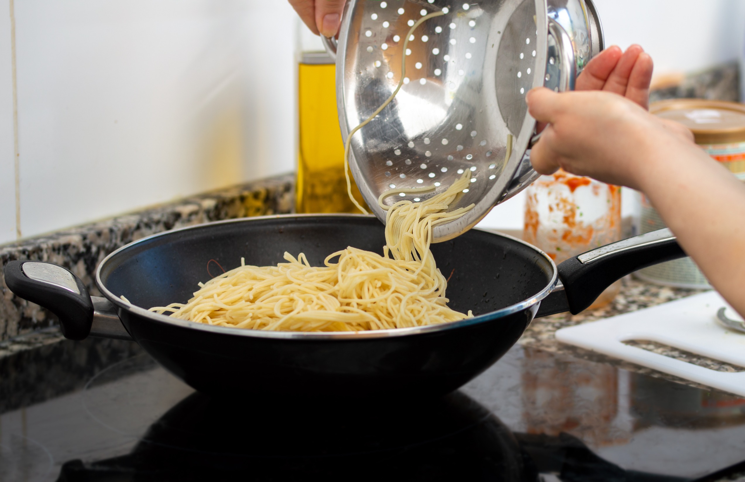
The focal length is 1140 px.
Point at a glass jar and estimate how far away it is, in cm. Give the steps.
Pixel: (573, 219)
Edges: (539, 177), (620, 287)
Apparent size = √((620 - 539)² + (287 - 177)²) = 137 px
Real size ≈ 11.0 cm
Distance from the camera = focal length × real size / apparent size = 1140 × 11.0 / 137 = 91.5 cm
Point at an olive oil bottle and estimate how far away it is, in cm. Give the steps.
Pixel: (320, 140)
Edges: (313, 52), (326, 212)
Apparent size = √((326 - 313)² + (212 - 52)²) = 161 px
Real size ≈ 13.0 cm
Distance from the camera = focal length × real size / apparent size = 1140 × 13.0 / 161 = 92.0 cm
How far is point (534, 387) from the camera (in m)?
0.753
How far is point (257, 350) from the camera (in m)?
0.629
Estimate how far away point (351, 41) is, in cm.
77.4
